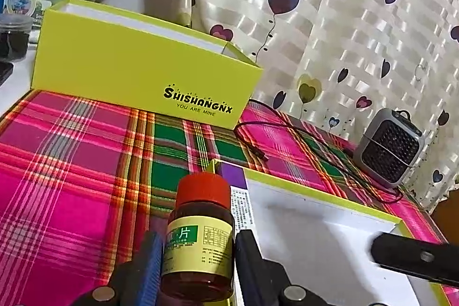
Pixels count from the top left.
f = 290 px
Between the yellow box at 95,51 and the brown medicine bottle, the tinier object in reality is the brown medicine bottle.
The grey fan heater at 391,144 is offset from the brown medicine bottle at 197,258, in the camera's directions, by 0.364 metres right, 0.069 metres up and 0.350 metres forward.
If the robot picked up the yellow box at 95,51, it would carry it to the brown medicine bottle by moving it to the right in the frame.
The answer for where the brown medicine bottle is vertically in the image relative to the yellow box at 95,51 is down.
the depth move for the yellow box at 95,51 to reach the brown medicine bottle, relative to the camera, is closer
